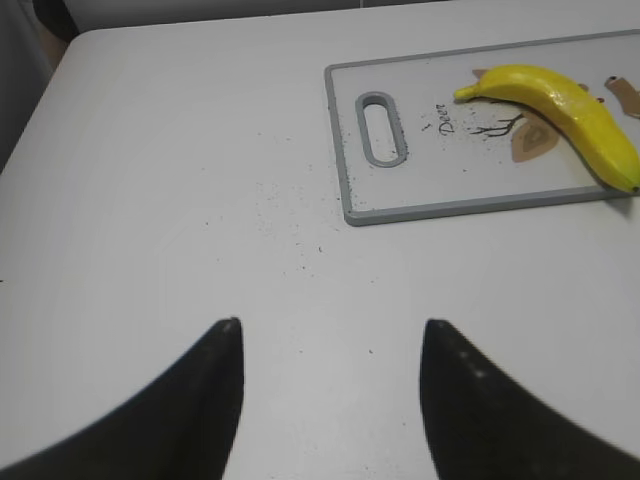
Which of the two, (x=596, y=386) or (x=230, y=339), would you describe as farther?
(x=596, y=386)

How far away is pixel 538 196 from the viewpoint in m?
0.415

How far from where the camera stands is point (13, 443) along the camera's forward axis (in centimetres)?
32.9

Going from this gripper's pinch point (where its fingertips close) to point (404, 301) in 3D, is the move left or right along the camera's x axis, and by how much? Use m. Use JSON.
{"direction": "right", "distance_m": 0.061}

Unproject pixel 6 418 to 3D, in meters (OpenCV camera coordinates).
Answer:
(-0.215, 0.134, 0.340)

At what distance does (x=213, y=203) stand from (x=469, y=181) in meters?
0.229

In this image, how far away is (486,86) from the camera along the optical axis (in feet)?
1.577

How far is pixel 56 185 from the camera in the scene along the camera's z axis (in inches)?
18.77

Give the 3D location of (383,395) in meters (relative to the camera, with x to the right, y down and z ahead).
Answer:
(0.042, 0.115, 0.331)

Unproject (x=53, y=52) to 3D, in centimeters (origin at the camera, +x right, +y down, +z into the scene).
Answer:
(-34.9, -22.4, 65.0)

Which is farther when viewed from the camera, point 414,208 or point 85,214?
point 85,214

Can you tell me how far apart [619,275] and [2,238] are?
0.511 m

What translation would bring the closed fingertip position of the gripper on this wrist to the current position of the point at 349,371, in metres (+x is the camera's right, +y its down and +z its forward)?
(0.018, 0.068, 0.223)

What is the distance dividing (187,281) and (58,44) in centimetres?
44.1

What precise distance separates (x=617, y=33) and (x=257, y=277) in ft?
1.606

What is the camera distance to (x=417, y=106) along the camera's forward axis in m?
0.499

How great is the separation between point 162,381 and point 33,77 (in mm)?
671

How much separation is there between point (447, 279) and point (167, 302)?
21.9 centimetres

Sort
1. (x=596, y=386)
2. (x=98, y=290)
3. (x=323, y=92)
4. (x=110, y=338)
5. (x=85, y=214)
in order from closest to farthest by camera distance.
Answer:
1. (x=596, y=386)
2. (x=110, y=338)
3. (x=98, y=290)
4. (x=85, y=214)
5. (x=323, y=92)

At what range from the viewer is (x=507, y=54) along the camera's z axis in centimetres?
54.5

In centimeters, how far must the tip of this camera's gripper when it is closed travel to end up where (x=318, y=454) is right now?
22.2

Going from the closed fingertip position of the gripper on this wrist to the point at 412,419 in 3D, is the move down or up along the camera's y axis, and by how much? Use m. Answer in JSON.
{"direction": "down", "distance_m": 0.092}

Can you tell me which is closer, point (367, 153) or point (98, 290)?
point (98, 290)

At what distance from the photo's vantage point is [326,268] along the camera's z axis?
396 millimetres

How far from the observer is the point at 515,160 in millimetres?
443

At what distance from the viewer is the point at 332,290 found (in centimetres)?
38.3

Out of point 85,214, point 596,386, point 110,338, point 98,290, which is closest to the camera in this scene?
point 596,386
